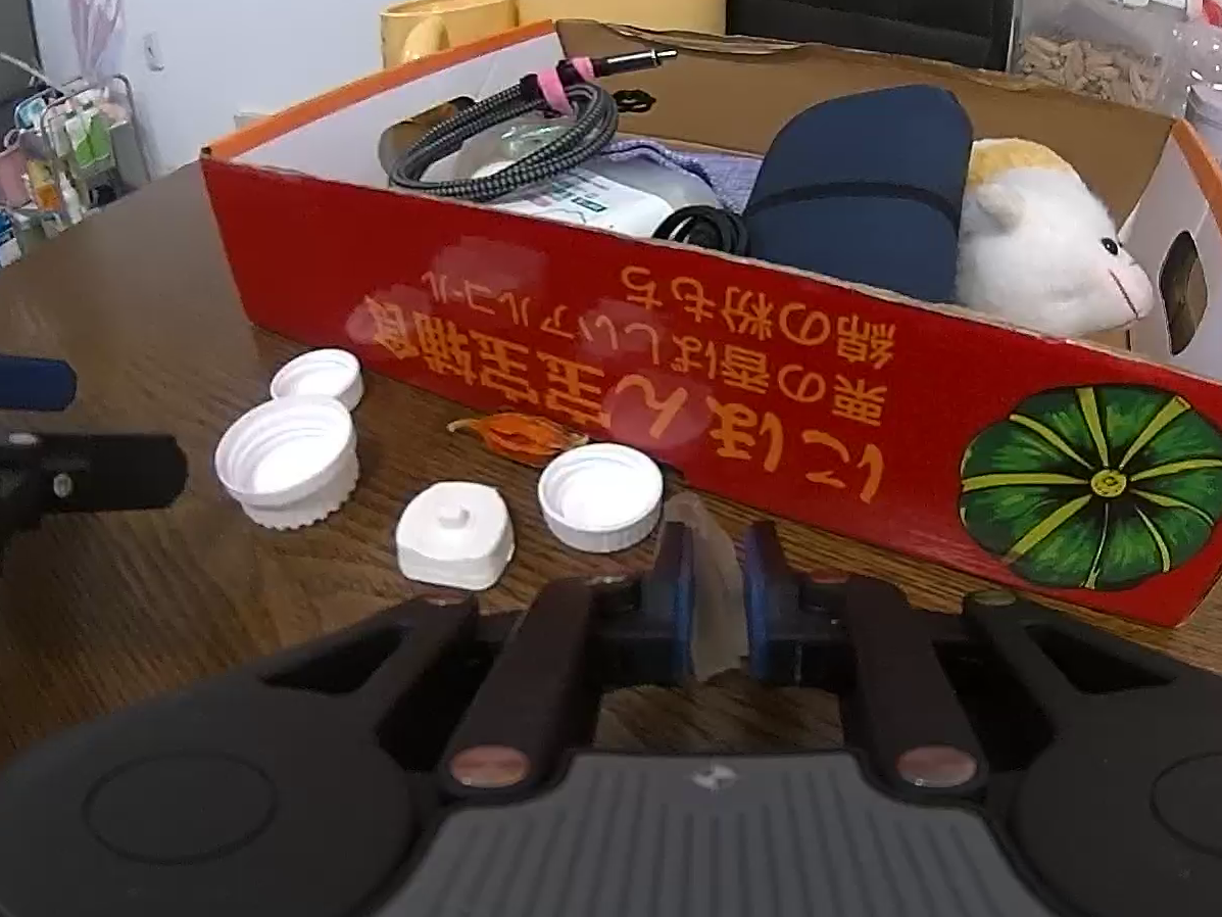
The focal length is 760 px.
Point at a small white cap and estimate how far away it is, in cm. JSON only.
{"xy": [601, 498], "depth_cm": 17.8}
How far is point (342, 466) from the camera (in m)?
0.18
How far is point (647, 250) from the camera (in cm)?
15.3
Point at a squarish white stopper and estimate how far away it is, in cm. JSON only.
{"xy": [456, 534], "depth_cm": 16.6}
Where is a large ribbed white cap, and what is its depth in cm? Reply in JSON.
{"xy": [288, 463], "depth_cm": 17.3}
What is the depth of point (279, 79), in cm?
100.8
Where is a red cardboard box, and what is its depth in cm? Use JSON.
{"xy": [768, 364], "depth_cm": 15.8}
